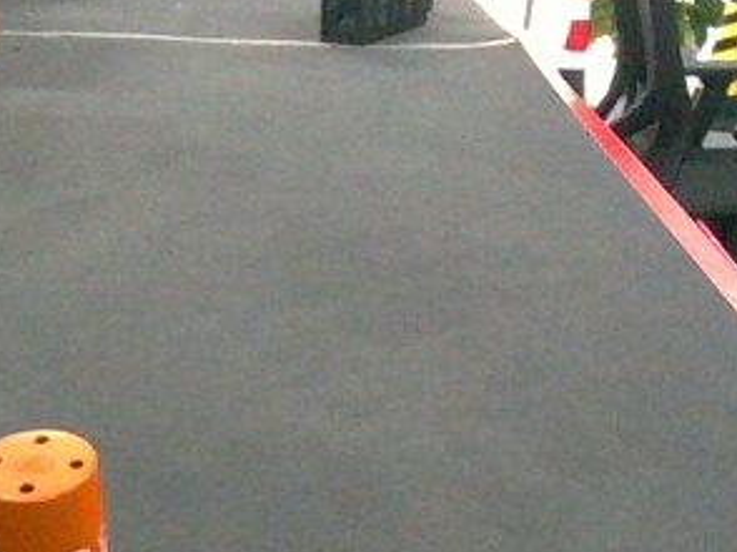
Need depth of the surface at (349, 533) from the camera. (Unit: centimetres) 45.3
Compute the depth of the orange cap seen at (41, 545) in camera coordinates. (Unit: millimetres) 341
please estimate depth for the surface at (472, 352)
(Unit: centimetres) 64.2
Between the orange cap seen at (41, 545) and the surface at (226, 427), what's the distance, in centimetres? 19.7
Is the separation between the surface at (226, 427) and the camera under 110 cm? Yes
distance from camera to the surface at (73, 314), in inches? 25.6
